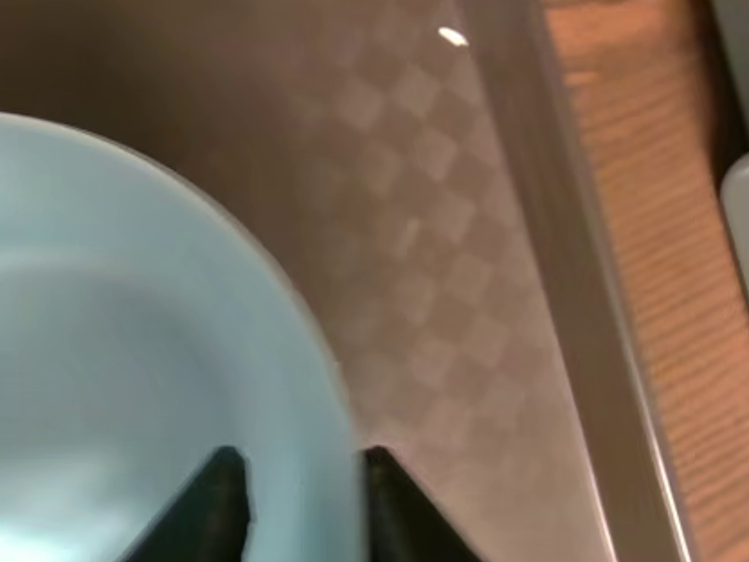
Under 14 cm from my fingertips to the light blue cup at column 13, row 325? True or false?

true

